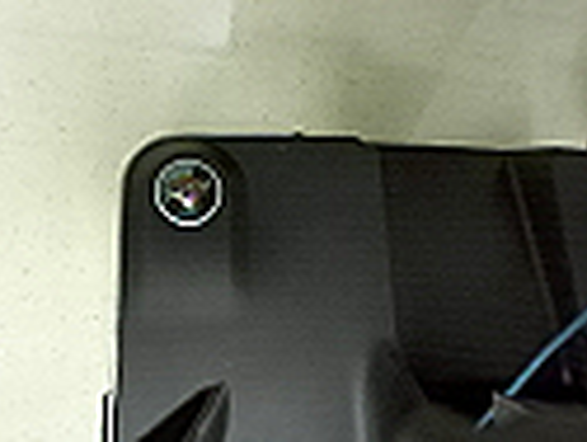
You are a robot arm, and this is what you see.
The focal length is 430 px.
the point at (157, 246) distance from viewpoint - 33.8 cm
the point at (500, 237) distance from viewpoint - 44.7 cm
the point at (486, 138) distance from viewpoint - 76.8 cm
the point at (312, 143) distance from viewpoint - 38.0 cm
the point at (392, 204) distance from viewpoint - 42.3 cm
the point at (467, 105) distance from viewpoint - 76.6 cm
